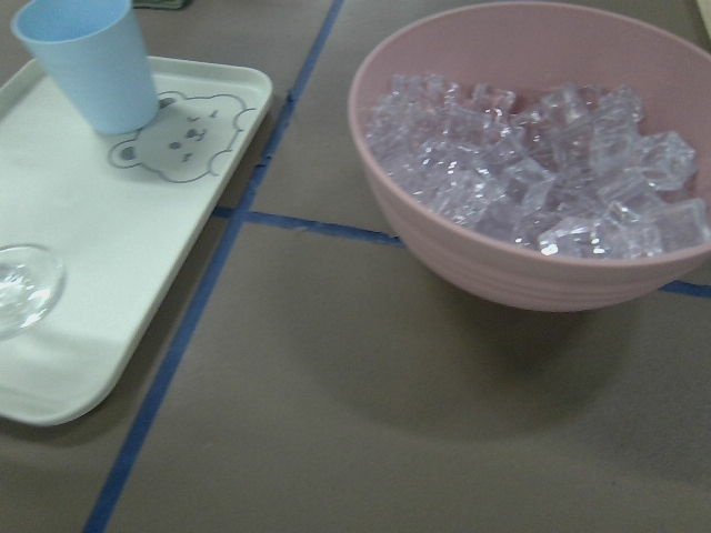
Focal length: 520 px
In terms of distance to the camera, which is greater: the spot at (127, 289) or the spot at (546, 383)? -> Ranking the spot at (127, 289) and the spot at (546, 383) by depth, the farther comes out as the spot at (127, 289).
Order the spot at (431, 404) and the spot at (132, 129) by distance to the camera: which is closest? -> Of the spot at (431, 404) and the spot at (132, 129), nearest the camera position is the spot at (431, 404).
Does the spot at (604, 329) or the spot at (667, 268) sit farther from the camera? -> Given the spot at (604, 329) and the spot at (667, 268), the farther one from the lens is the spot at (604, 329).
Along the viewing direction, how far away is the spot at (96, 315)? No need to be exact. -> Along the camera's viewing axis, the spot at (96, 315) is 0.30 metres out.
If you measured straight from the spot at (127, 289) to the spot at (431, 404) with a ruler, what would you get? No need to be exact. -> The direct distance between the spot at (127, 289) and the spot at (431, 404) works out to 0.19 metres.
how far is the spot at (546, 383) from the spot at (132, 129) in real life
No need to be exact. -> The spot at (132, 129) and the spot at (546, 383) are 0.34 metres apart.
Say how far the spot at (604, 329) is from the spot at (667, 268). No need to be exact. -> The vector from the spot at (604, 329) to the spot at (667, 268) has a length of 0.10 metres.
